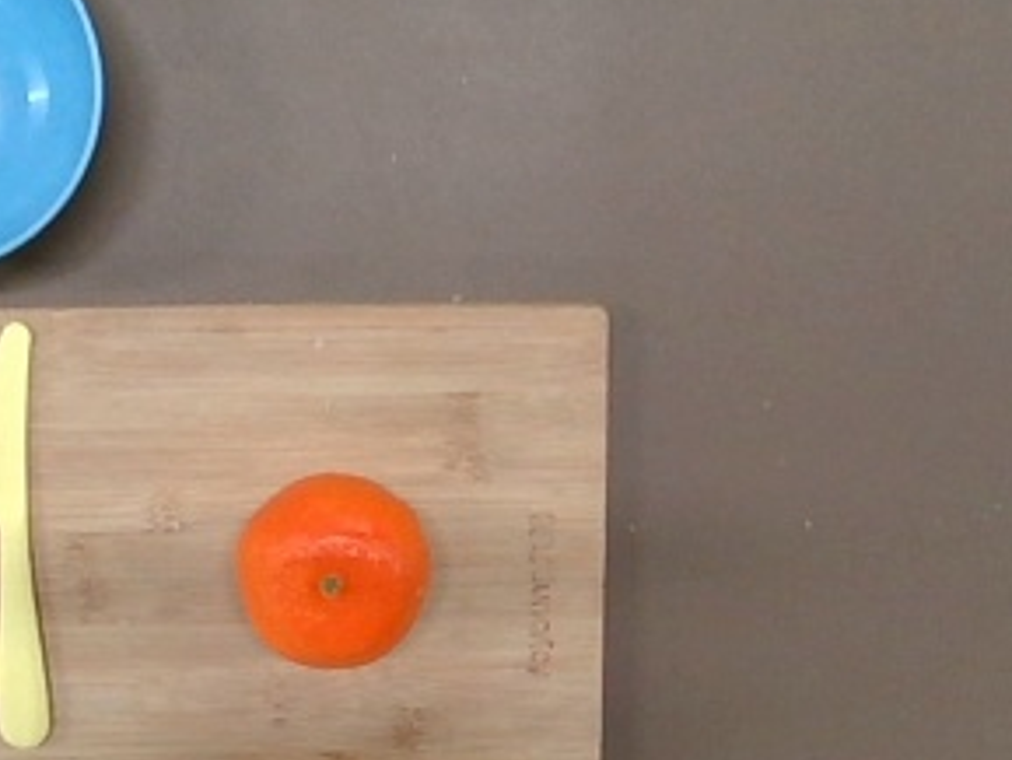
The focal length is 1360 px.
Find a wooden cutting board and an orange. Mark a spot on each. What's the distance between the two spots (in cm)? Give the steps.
Wooden cutting board: pixel (204, 754), depth ~ 56.7 cm
Orange: pixel (337, 562), depth ~ 49.6 cm
Difference in the image plane ~ 10.3 cm
Depth difference = 56.7 - 49.6 = 7.1 cm
Straight-line distance = sqrt(difference in the image plane**2 + depth difference**2) = sqrt(10.3**2 + 7.1**2) = 12.5 cm
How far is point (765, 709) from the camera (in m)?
0.579
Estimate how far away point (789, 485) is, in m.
0.565
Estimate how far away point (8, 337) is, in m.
0.539
